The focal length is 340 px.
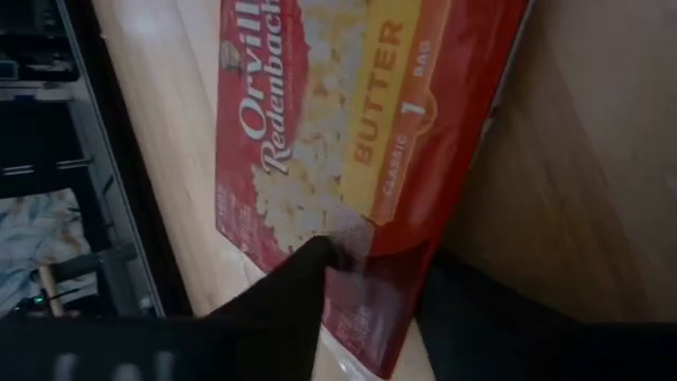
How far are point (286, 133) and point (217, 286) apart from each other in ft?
0.52

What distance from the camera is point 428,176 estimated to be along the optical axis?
76 millimetres

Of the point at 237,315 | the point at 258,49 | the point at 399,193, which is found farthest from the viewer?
the point at 258,49

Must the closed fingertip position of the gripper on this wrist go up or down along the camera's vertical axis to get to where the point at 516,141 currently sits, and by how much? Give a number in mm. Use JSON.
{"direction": "up", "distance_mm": 31}

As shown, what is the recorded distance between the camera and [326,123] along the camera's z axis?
3.77 inches

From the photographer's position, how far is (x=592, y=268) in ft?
0.23

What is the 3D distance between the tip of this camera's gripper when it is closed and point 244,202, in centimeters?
5.7

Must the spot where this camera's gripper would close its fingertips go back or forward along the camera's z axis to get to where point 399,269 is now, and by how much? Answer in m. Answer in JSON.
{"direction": "back", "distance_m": 0.024}

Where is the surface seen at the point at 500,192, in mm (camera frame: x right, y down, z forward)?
(37, 0, 79)

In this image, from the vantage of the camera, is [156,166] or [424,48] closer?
[424,48]

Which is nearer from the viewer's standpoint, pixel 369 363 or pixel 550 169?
pixel 550 169

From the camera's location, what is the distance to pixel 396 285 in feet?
0.28

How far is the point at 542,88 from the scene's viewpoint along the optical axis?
0.223 feet

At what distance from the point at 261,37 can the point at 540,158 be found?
9.0 cm

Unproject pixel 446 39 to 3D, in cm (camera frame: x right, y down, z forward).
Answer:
(2.0, -3.0, 6.6)

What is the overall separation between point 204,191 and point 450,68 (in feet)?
0.58

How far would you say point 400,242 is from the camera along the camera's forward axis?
0.08 m

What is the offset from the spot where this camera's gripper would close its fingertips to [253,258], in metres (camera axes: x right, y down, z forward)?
(-0.046, 0.007, 0.030)

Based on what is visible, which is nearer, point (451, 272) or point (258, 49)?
point (451, 272)

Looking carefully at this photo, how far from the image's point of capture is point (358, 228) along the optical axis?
0.302 feet

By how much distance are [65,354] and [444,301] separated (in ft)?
0.22

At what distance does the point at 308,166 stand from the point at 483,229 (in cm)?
5.2

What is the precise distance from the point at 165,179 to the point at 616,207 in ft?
0.84

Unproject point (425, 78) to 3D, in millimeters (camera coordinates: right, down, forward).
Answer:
(18, -24, 71)

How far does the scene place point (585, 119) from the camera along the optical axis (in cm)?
6.4

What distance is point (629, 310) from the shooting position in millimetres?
67

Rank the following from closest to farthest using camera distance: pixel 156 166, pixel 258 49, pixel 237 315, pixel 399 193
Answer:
pixel 237 315
pixel 399 193
pixel 258 49
pixel 156 166
